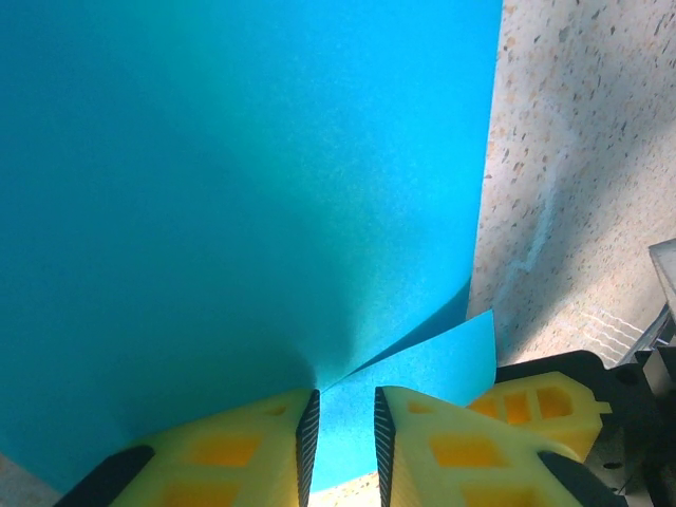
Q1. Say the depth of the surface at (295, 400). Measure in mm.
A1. 79

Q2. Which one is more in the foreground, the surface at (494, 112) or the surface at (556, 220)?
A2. surface at (494, 112)

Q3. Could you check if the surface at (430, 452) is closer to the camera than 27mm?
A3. No.

